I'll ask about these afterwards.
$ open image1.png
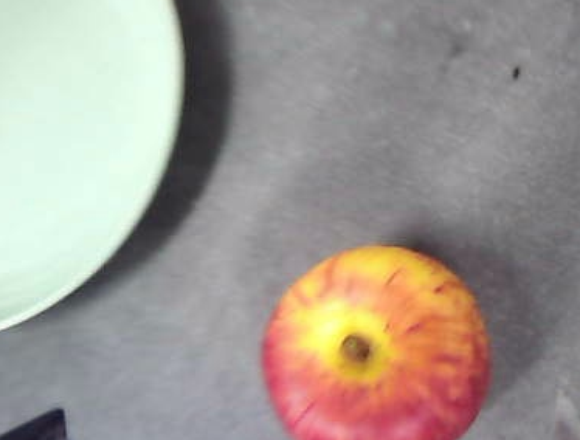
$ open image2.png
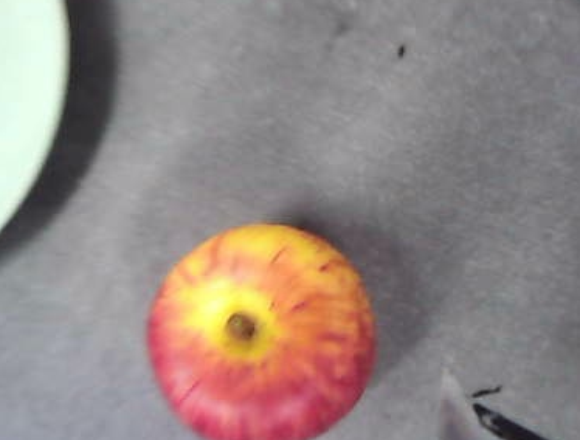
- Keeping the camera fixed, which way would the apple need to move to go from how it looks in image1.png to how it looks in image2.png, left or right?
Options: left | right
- left
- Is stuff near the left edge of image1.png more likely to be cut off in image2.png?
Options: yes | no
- yes
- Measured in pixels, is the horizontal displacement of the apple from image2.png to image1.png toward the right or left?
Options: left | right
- right
